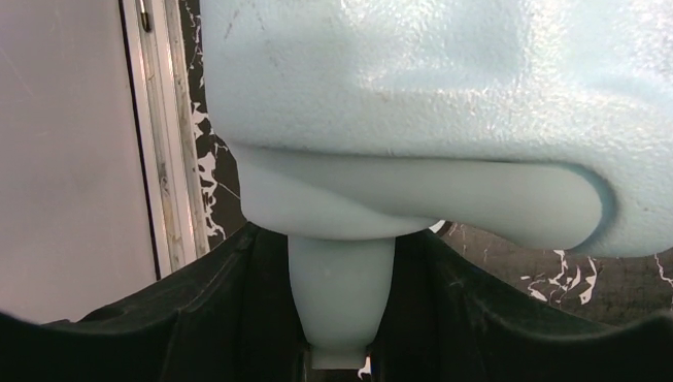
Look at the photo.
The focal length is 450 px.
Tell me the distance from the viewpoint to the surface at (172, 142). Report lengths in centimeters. 36.7 centimeters
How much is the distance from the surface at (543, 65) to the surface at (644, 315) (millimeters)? 330 millimeters
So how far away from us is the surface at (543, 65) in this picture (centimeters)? 6.0 centimeters
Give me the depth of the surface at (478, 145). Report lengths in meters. 0.062 meters
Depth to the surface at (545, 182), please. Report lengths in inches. 2.5 inches
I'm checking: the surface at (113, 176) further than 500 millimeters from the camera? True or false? false
